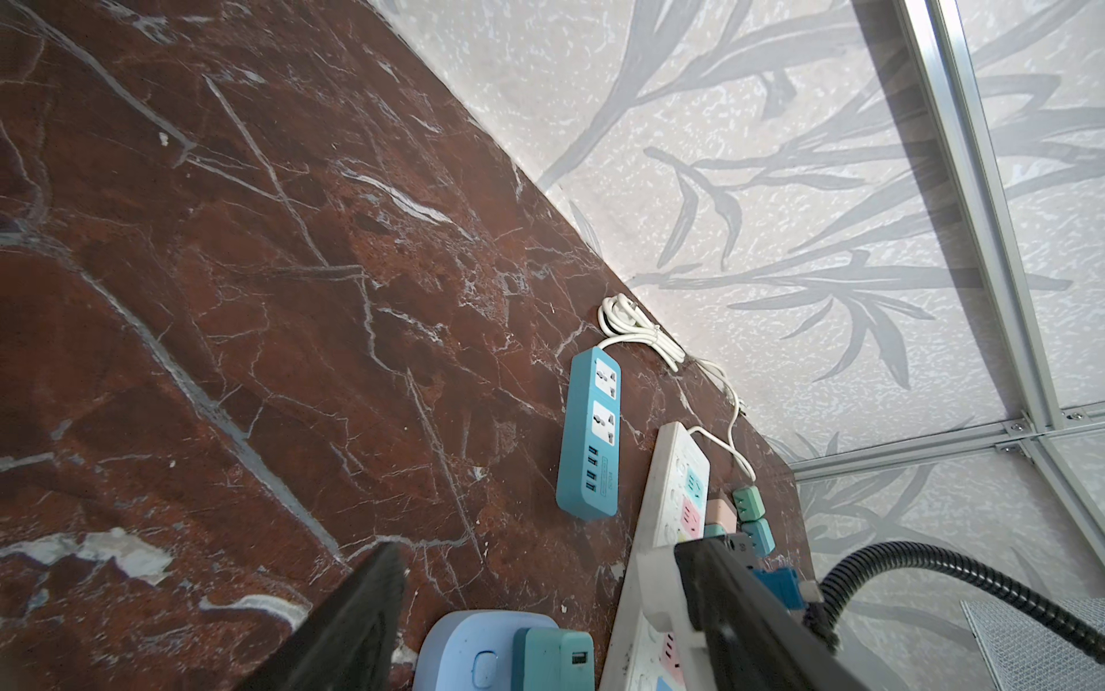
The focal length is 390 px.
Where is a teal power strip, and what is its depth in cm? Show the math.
Location: (588, 439)
Edges: (586, 520), (591, 349)
Apparent size = sqrt((591 - 586)^2 + (520 - 349)^2) = 171 px
Actual size: about 15.7 cm
Depth = focal length * actual size / apparent size = 390 * 15.7 / 171 = 35.8 cm
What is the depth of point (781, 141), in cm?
46.7
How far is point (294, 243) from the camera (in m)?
0.266
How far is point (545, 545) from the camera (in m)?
0.321
